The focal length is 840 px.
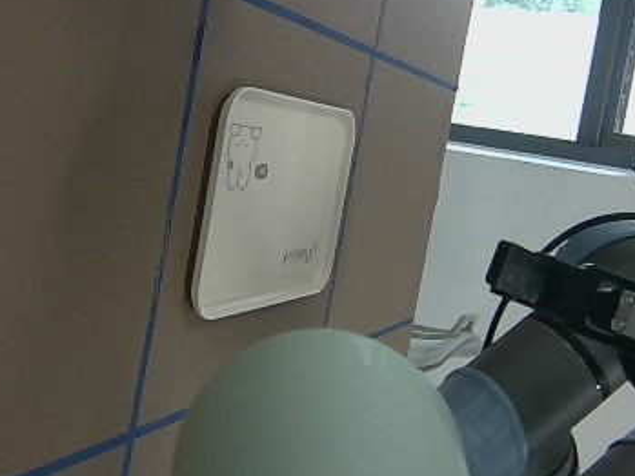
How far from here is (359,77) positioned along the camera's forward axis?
3.351 feet

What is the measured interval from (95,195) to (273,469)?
49.5 centimetres

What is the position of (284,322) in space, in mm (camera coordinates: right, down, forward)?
(-38, 97, 977)

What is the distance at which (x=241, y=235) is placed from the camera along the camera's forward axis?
2.736ft

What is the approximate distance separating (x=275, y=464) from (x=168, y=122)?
555mm

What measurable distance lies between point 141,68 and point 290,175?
11.75 inches

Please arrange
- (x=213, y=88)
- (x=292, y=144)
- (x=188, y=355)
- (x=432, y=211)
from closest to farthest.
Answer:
(x=213, y=88) < (x=188, y=355) < (x=292, y=144) < (x=432, y=211)

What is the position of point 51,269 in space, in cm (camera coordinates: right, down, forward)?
(-19.0, 2.3, 59.6)

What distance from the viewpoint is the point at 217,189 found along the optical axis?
30.37 inches

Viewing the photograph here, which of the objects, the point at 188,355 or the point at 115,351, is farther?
the point at 188,355

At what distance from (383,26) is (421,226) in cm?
42.4

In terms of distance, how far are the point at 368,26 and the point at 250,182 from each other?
0.304 metres

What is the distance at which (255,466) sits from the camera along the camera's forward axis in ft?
0.526

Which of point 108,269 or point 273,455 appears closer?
point 273,455

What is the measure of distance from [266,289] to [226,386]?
0.730 m

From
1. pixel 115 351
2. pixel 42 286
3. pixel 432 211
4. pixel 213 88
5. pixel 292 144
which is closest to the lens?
pixel 42 286

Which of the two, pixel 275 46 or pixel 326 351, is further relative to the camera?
pixel 275 46

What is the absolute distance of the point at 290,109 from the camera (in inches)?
34.28

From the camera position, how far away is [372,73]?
105.4cm

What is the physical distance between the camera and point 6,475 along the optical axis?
0.602 metres

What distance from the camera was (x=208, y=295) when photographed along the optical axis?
800 mm

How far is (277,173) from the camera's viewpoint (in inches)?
34.56

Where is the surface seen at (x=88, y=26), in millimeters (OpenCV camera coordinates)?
(-159, -147, 570)
